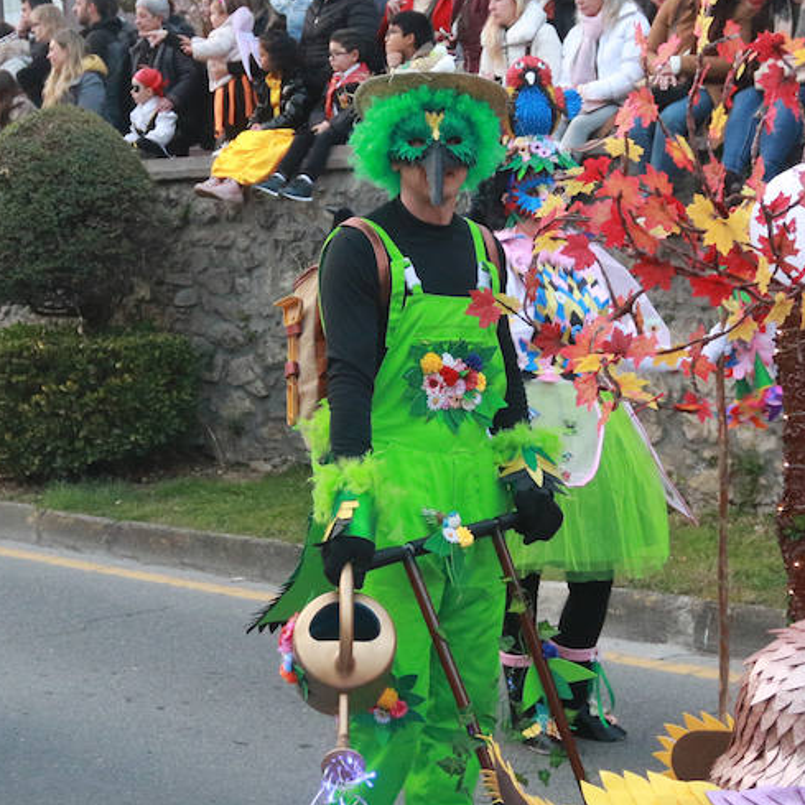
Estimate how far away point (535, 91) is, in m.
7.84
